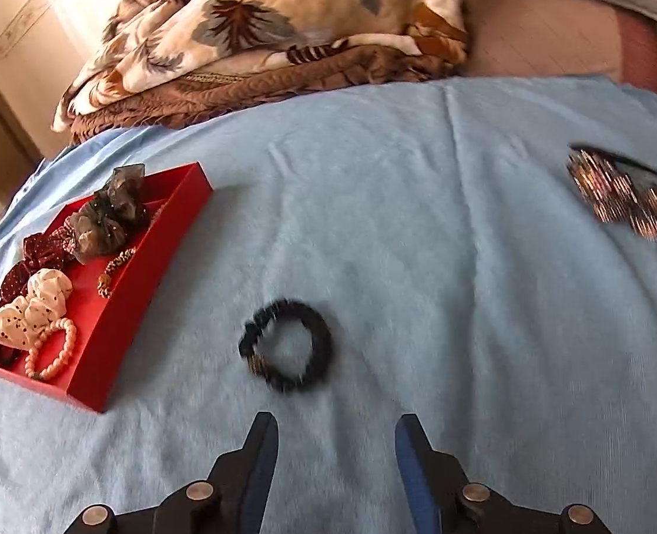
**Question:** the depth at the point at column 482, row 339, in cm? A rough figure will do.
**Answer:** Its depth is about 17 centimeters.

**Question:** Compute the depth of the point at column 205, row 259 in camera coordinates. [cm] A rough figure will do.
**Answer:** About 27 centimeters.

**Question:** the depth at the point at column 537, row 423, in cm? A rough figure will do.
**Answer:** Around 13 centimeters.

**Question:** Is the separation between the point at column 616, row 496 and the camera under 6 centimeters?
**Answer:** no

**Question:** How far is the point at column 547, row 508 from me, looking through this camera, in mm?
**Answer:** I'd say 104 millimeters.

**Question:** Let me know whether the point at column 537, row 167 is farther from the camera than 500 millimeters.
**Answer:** no

